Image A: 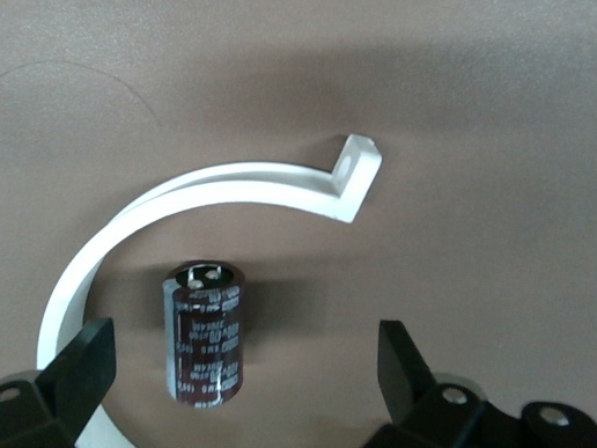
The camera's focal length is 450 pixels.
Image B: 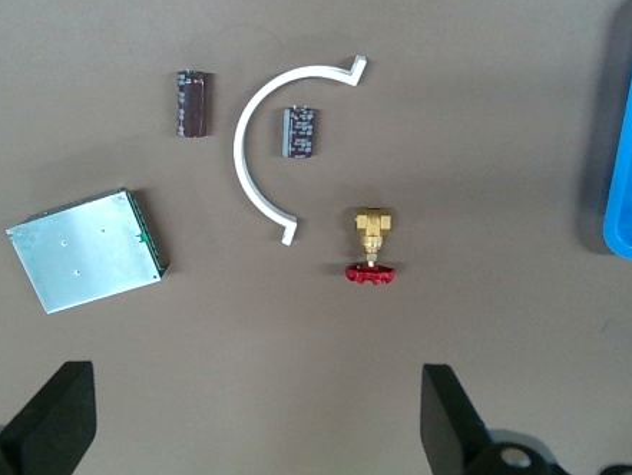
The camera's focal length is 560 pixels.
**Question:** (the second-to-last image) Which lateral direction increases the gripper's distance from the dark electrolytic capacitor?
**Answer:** right

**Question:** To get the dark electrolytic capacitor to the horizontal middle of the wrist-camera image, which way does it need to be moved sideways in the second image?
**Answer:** right

